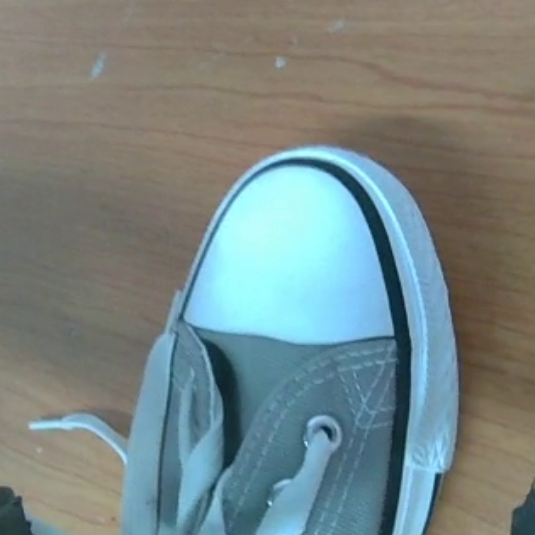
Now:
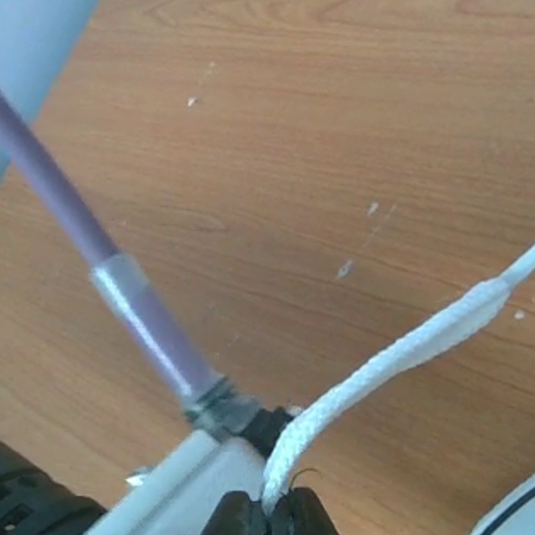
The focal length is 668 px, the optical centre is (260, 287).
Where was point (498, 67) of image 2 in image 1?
out of view
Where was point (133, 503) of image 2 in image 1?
moved
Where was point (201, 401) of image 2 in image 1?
moved
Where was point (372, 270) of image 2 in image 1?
[127, 58]
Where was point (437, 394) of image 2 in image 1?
[199, 179]
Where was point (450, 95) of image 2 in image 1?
out of view
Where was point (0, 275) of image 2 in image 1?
out of view
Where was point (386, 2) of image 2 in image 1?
out of view
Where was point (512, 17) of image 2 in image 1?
out of view
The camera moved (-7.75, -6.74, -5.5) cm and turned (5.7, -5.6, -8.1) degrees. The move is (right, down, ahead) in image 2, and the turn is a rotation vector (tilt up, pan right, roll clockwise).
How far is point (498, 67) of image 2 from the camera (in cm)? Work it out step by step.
In image 1: out of view, so can't triangulate
Depth ~ 36.1 cm
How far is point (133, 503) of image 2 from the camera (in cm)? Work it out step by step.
In image 1: it moved, so can't triangulate
Depth ~ 10.6 cm
